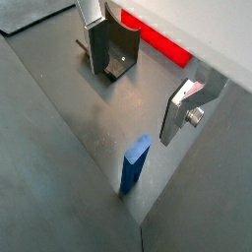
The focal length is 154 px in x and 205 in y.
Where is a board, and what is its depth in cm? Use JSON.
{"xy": [158, 40], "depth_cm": 43.0}
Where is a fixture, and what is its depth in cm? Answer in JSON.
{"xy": [114, 52], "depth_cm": 41.6}
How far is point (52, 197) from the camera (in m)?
0.18
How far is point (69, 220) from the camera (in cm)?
17.5
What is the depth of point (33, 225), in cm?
14.9
